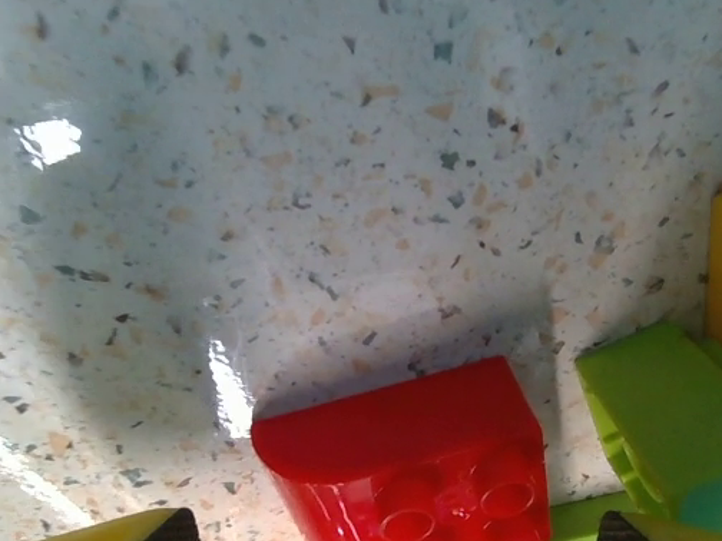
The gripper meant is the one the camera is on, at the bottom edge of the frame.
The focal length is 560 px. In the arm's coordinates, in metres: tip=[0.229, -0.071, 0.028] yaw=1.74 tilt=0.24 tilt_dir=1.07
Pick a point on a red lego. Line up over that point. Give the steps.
Red lego: pixel (410, 481)
Going straight down, the gripper lands at: (397, 538)
Error right in the image ≈ 0.002 m
Error up in the image ≈ 0.013 m
Image right, in the arm's axes = (cos(yaw), sin(yaw)) = (cos(1.74), sin(1.74)) = (-0.168, 0.986)
Image up, in the arm's axes = (-sin(yaw), cos(yaw)) = (-0.986, -0.168)
Move = error right * image right + error up * image up = 0.002 * (-0.168, 0.986) + 0.013 * (-0.986, -0.168) = (-0.013, 0.000) m
New position = tip + move = (0.229, -0.071) + (-0.013, 0.000) = (0.216, -0.071) m
Length of the move = sqrt((-0.013)^2 + 0.000^2) = 0.013 m
Lined up before moving (within 0.02 m)? 0.013 < 0.02, so yes
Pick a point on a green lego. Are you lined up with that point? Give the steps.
Green lego: pixel (699, 455)
Going straight down, the gripper lands at: (397, 538)
Error right in the image ≈ 0.046 m
Error up in the image ≈ 0.016 m
Image right, in the arm's axes = (cos(yaw), sin(yaw)) = (cos(1.74), sin(1.74)) = (-0.168, 0.986)
Image up, in the arm's axes = (-sin(yaw), cos(yaw)) = (-0.986, -0.168)
Move = error right * image right + error up * image up = 0.046 * (-0.168, 0.986) + 0.016 * (-0.986, -0.168) = (-0.024, 0.043) m
New position = tip + move = (0.229, -0.071) + (-0.024, 0.043) = (0.205, -0.028) m
Length of the move = sqrt((-0.024)^2 + 0.043^2) = 0.049 m
Lined up (within 0.02 m)? 0.049 >= 0.02, so no
